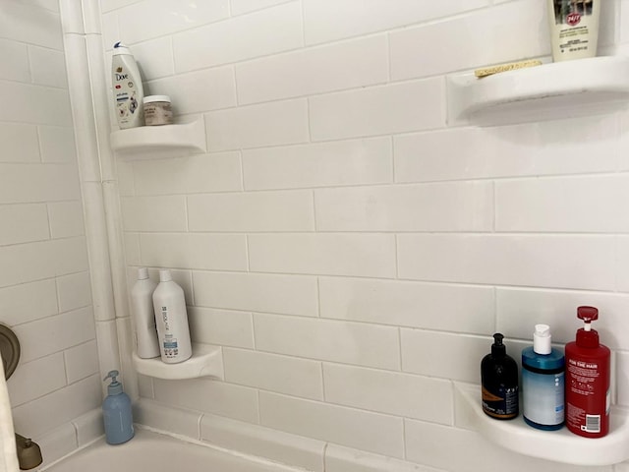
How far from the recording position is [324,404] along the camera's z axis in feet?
3.72

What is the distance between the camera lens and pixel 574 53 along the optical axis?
0.75 m

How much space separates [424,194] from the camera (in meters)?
0.97

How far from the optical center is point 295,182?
1104 mm

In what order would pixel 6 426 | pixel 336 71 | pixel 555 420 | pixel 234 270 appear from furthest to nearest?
pixel 234 270, pixel 336 71, pixel 555 420, pixel 6 426

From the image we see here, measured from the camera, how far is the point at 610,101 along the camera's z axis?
803 mm

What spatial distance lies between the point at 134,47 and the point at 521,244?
1080mm

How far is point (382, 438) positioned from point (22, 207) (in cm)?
102

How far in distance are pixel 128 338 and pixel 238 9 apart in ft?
3.07

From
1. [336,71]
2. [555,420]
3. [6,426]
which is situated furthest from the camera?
[336,71]

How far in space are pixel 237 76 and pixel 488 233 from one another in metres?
0.67

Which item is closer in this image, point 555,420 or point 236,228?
point 555,420

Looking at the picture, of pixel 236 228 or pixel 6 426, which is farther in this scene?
pixel 236 228

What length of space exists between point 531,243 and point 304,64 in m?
0.60

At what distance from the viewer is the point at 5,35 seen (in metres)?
1.17

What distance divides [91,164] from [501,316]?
3.63 ft

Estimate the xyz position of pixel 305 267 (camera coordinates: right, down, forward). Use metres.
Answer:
(-0.02, 0.07, 1.12)

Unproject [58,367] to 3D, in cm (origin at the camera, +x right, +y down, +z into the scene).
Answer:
(-68, 35, 129)

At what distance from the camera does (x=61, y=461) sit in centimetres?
126

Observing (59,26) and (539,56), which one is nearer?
(539,56)

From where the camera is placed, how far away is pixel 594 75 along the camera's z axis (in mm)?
712

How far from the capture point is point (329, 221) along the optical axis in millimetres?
1075

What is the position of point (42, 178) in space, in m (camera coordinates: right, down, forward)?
(-0.70, -0.15, 1.25)
